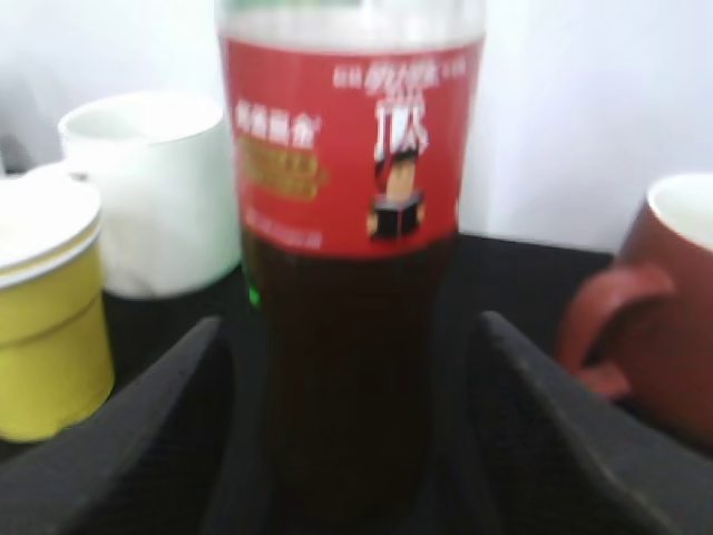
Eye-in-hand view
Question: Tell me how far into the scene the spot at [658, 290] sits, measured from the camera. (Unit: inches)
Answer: About 7.4 inches

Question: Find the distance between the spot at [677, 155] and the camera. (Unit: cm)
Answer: About 33.0 centimetres

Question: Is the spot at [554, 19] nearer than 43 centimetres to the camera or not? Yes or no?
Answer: Yes

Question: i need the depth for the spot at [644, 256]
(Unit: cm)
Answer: About 20.0 centimetres

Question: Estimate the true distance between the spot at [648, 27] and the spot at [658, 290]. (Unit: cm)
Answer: About 18.8 centimetres

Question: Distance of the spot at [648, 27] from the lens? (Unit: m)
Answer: About 0.305 metres

